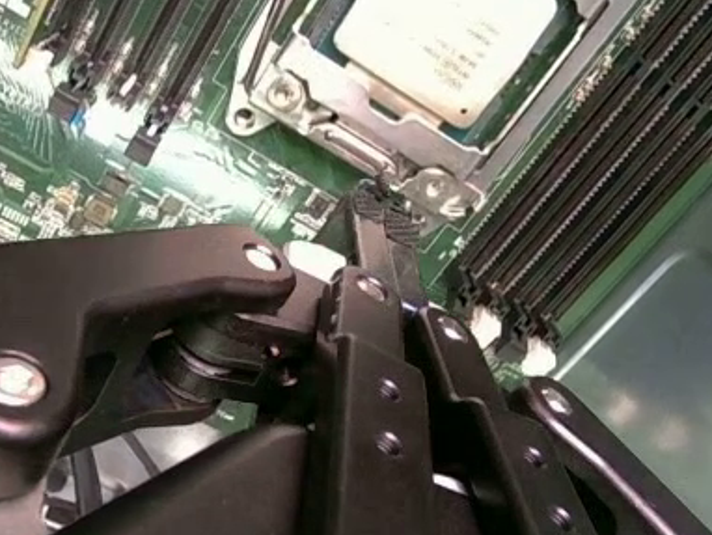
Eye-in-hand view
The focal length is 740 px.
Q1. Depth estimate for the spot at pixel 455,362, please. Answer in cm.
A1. 11.8

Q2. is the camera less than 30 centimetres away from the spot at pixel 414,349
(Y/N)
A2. Y

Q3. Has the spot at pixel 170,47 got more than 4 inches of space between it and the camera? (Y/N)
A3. Y

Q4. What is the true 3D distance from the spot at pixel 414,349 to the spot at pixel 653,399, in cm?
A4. 9.8

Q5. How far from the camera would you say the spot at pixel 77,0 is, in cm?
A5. 17.0

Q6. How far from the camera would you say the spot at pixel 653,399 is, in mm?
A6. 193

